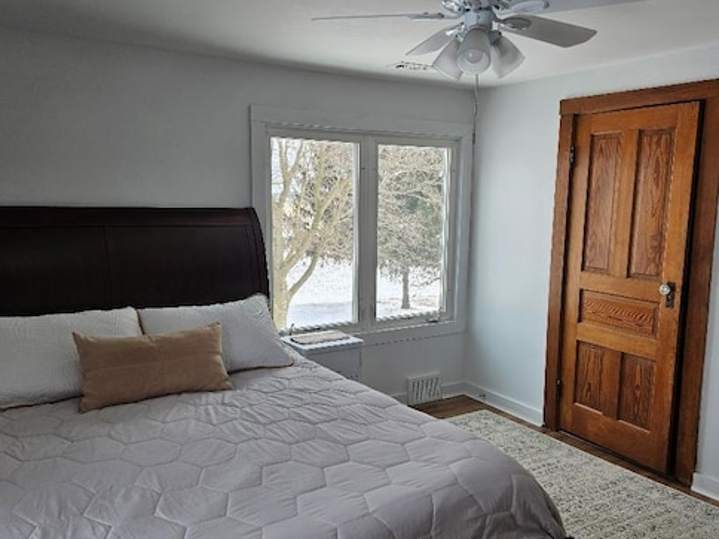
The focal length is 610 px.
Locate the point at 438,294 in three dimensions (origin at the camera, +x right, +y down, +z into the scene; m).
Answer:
(0.61, 0.20, 4.72)

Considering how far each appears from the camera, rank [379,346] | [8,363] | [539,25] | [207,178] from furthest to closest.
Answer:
[379,346]
[207,178]
[8,363]
[539,25]

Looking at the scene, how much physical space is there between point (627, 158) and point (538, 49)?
0.87 m

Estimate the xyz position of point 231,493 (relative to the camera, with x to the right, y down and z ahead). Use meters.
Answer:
(-0.36, 0.64, 1.72)

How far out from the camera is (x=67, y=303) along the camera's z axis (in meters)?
3.01

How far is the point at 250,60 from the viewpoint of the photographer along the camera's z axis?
3.56 meters

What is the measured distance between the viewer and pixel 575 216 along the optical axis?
12.9 feet

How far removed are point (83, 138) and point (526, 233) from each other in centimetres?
284

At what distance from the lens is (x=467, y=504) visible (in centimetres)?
177

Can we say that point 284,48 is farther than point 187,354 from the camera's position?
Yes

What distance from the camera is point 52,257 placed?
2.99 metres

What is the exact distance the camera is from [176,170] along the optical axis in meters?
3.44

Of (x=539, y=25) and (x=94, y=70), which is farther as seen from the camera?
(x=94, y=70)

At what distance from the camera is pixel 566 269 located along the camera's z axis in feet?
13.1

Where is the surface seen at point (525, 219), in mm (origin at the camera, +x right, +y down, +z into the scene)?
(1159, -351, 4295)

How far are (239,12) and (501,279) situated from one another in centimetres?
270

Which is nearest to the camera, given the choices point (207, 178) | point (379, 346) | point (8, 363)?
point (8, 363)

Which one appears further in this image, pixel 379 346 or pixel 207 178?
pixel 379 346

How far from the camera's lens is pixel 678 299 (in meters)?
3.35

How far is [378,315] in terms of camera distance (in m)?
4.43

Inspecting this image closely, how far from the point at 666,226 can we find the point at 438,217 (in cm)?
167

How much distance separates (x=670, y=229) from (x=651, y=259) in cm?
21

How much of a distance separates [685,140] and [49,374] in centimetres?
330
